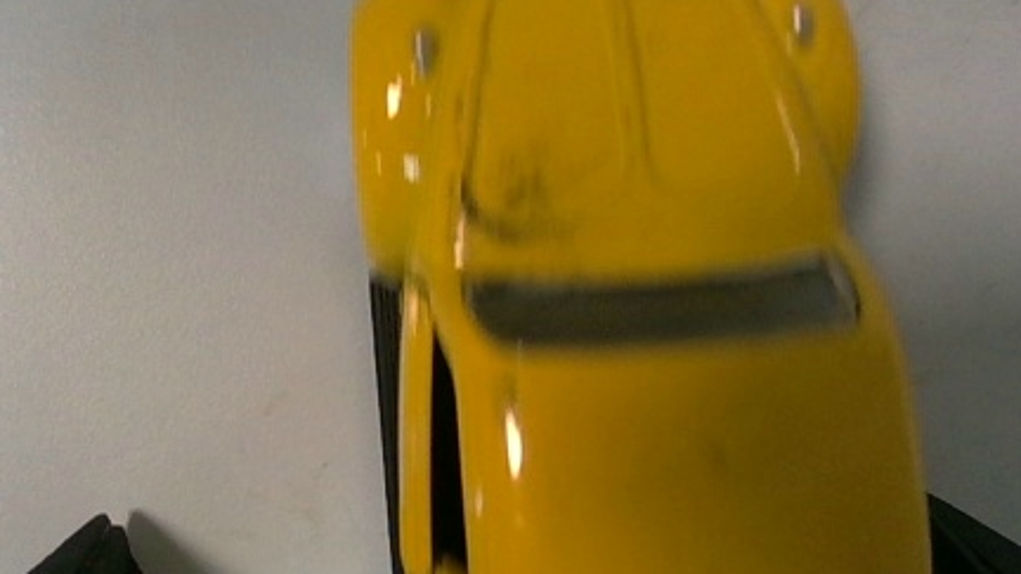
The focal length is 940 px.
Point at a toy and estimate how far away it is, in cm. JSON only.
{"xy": [644, 431], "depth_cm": 6.8}
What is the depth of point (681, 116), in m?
0.07
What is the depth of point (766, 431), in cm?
6.9
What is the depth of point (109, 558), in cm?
9.4
